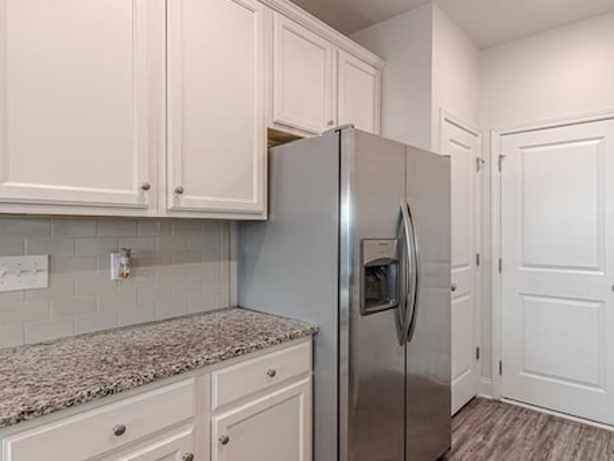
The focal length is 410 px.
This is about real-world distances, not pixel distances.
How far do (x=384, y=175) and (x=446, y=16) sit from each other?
60.6 inches

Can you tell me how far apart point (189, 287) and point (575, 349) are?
8.25 ft

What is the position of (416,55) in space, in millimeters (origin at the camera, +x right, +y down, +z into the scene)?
(704, -1109, 2551)

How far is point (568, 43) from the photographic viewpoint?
8.71 ft

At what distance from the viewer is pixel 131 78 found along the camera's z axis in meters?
1.57

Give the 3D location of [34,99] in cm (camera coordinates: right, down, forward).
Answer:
(-83, -41, 137)

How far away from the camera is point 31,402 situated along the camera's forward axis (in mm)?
1088

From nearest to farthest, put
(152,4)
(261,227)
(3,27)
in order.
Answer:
(3,27) → (152,4) → (261,227)

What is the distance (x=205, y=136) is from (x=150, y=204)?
0.37m

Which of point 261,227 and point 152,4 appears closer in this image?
point 152,4

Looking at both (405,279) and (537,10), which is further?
(537,10)

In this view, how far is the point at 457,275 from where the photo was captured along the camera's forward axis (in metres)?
2.78

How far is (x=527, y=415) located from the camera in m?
2.73

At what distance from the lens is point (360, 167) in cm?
170

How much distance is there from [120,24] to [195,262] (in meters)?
1.05

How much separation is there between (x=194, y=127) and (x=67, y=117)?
0.45 meters

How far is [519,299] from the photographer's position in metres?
2.88

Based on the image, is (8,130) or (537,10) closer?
(8,130)

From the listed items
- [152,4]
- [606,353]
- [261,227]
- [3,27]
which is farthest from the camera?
[606,353]

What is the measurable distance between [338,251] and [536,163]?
195 cm

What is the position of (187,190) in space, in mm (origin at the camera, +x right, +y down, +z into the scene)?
(-475, -161, 1732)

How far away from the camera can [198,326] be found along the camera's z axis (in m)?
1.83

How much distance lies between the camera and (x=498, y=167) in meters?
2.98
